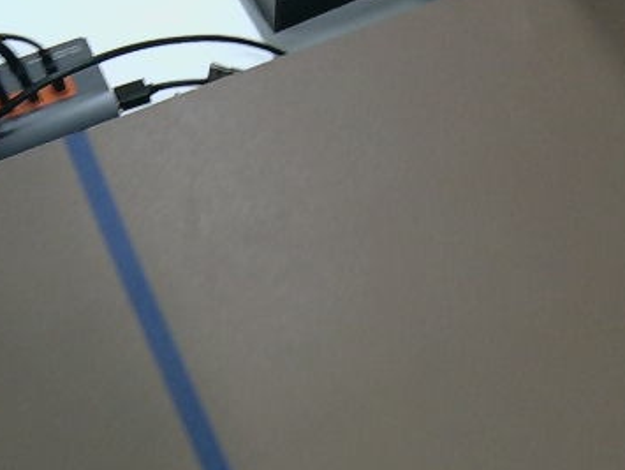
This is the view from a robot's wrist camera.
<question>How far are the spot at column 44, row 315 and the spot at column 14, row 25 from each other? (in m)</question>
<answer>It comes to 0.229m.</answer>
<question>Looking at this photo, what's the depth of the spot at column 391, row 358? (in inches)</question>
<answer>Somewhere near 12.7in.</answer>
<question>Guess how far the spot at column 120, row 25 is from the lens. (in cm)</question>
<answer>About 47.7cm from the camera.</answer>
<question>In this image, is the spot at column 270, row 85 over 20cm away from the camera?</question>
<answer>yes</answer>
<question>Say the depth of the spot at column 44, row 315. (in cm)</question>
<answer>Around 32.0cm.</answer>
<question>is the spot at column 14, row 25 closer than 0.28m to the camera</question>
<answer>no</answer>
